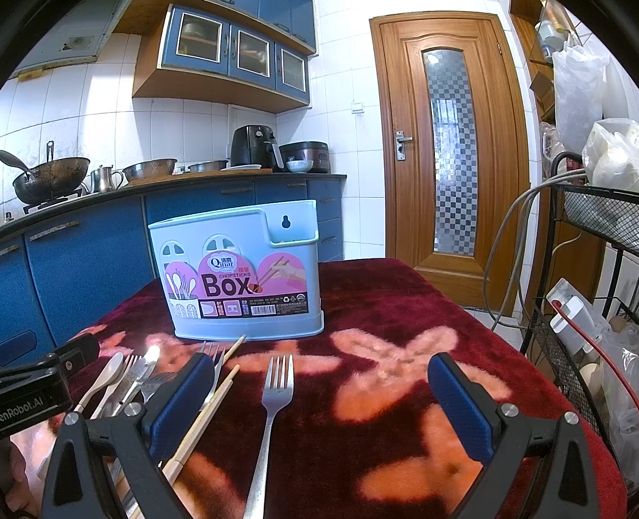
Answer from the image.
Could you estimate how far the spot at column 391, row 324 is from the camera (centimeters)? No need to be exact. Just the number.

29

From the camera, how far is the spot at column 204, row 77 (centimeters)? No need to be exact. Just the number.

91

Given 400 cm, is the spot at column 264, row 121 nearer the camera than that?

yes

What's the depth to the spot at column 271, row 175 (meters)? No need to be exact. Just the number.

1.05

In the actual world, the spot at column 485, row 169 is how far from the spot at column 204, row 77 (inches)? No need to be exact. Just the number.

60

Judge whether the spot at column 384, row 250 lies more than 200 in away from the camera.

no

